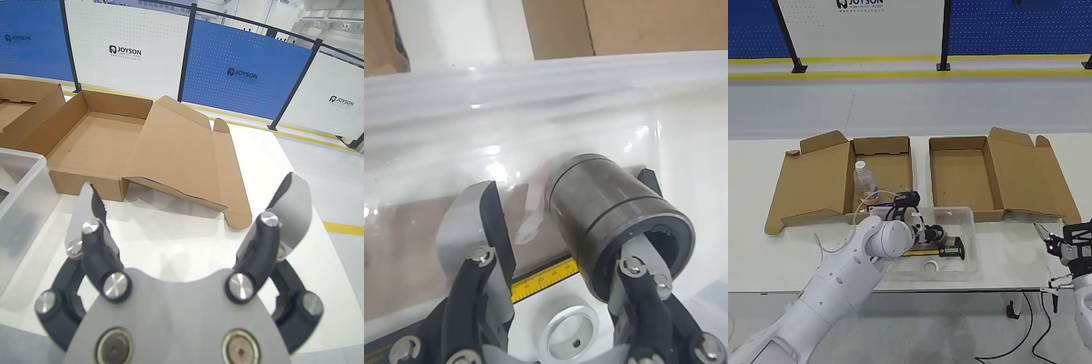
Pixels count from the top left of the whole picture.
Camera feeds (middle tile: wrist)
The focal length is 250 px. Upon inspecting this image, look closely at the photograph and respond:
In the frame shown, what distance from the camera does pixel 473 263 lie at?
9.3 centimetres

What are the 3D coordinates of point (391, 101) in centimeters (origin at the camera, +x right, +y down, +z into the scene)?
(-2.7, -1.4, 4.5)

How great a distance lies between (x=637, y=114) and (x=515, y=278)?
144 millimetres

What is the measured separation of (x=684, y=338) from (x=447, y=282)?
0.125m

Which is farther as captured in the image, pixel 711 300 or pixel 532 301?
pixel 711 300

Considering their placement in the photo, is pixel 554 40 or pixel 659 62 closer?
pixel 659 62

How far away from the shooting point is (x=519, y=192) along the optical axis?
154 millimetres

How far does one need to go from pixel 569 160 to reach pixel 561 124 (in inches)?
1.05

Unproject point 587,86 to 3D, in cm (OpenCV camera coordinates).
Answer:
(1.0, -2.2, 5.9)

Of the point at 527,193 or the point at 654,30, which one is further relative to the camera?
the point at 654,30

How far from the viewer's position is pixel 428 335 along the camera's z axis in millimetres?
73

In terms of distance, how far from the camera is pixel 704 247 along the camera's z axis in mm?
238

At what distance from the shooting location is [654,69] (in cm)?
6.7

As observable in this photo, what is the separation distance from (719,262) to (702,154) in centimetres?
12.6

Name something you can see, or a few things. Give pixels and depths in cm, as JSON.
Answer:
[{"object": "dark steel cylinder", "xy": [614, 224], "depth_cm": 10.2}, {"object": "silver disc", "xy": [570, 336], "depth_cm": 18.2}]

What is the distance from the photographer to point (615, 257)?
0.343 ft

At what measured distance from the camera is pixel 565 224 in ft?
0.410

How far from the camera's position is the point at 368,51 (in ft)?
0.385
